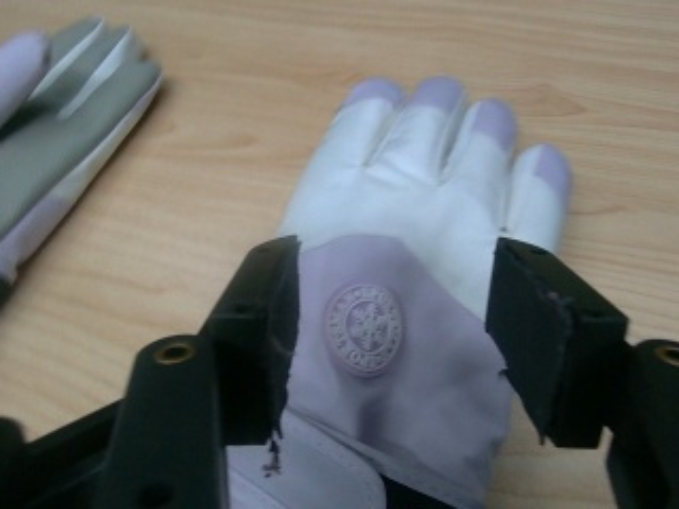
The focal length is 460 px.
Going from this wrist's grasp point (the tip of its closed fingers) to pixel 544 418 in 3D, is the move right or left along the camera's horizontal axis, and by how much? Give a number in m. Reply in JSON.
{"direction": "right", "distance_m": 0.022}

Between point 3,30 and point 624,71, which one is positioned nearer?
point 624,71

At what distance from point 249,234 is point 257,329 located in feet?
0.497

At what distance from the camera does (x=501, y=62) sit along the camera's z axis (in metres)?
0.265

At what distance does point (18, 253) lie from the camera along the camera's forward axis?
206 mm

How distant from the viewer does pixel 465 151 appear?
185mm

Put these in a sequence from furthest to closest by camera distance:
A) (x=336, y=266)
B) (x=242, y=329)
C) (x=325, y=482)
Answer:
(x=336, y=266), (x=325, y=482), (x=242, y=329)

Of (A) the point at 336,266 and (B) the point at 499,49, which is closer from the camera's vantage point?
(A) the point at 336,266

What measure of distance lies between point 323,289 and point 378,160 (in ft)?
0.211

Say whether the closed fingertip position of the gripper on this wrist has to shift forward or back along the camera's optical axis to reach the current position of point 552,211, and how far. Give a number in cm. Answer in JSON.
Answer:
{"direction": "forward", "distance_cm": 5.8}

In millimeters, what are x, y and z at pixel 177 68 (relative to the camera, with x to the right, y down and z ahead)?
(-102, -117, 290)

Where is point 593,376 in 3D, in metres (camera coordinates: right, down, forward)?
(0.039, 0.019, 0.070)

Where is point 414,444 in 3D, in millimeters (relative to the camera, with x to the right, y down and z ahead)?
(19, 48, 116)

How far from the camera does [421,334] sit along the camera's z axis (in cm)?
13.9

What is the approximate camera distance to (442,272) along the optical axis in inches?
6.06

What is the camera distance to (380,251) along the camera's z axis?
0.154m

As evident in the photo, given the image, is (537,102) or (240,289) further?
(537,102)

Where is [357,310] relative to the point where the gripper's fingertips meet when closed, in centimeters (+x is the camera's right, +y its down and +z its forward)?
(-0.6, 1.0, 2.3)

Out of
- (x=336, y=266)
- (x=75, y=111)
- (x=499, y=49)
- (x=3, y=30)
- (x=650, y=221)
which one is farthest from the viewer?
(x=3, y=30)

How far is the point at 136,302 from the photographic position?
203 millimetres

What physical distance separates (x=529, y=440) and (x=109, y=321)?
0.174 m

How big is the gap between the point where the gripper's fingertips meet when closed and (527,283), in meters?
0.038

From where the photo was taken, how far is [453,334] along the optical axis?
139 mm

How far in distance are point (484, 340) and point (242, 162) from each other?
15.8 cm

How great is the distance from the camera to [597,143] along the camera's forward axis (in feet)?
0.742

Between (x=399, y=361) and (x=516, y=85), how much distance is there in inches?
7.58

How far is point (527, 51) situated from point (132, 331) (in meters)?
0.260
